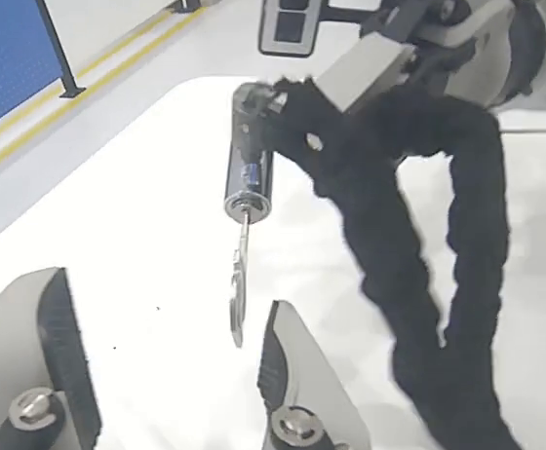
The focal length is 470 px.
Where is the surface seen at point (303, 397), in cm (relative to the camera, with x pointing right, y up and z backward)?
(0.7, -3.7, -10.1)

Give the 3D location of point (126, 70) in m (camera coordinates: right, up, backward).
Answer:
(-0.924, 0.992, -3.006)

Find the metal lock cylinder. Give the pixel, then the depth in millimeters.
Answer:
[248, 171], 190 millimeters

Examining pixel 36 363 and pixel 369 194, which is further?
pixel 369 194

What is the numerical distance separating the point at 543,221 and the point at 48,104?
9.764ft

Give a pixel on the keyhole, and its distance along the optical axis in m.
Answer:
[243, 212], 0.196 m

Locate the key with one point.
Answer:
(237,280)

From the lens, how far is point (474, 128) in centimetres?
20.6

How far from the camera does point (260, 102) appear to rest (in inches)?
7.34

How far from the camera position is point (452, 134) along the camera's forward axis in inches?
8.20

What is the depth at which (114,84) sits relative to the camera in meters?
2.868

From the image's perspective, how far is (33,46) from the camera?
2.620 m

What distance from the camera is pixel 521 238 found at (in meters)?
0.406

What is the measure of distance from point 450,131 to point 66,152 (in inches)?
93.50

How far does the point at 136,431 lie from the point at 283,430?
239 millimetres

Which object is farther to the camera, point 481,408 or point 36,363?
point 481,408

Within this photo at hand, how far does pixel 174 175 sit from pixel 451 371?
39.7 centimetres

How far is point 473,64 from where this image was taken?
0.241 meters

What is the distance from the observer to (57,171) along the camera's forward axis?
7.033 feet

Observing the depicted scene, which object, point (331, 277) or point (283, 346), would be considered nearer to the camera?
point (283, 346)
